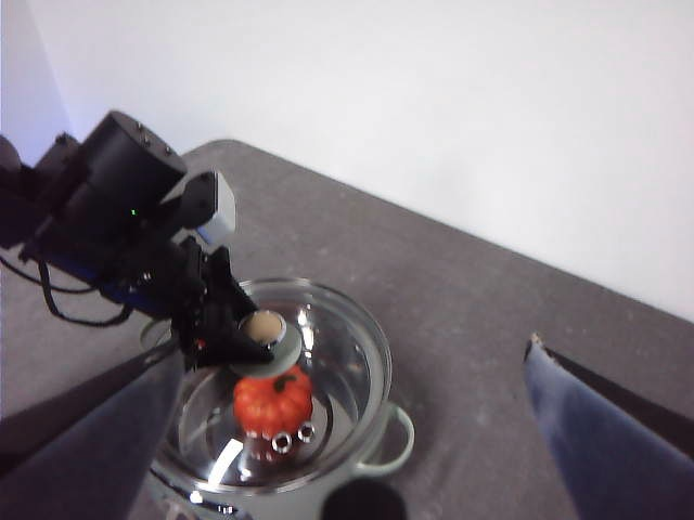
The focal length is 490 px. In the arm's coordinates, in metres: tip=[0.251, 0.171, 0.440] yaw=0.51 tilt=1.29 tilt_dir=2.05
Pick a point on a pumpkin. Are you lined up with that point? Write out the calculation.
Pumpkin: pixel (273, 402)
Where the gripper would land if it went straight down: below the image
Gap right in the image ≈ -0.048 m
Gap up in the image ≈ 0.210 m
Image right, in the arm's axes = (cos(yaw), sin(yaw)) = (cos(0.51), sin(0.51)) = (0.873, 0.488)
Image up, in the arm's axes = (-sin(yaw), cos(yaw)) = (-0.488, 0.873)
Move = gap right × image right + gap up × image up = -0.048 × (0.873, 0.488) + 0.210 × (-0.488, 0.873) = (-0.144, 0.160) m
Goal = tip + move = (0.251, 0.171) + (-0.144, 0.160) = (0.107, 0.331) m
Length of the move = √((-0.144)² + 0.160²) = 0.215 m
Lined up (within 0.02 m)? 0.215 ≥ 0.02, so no
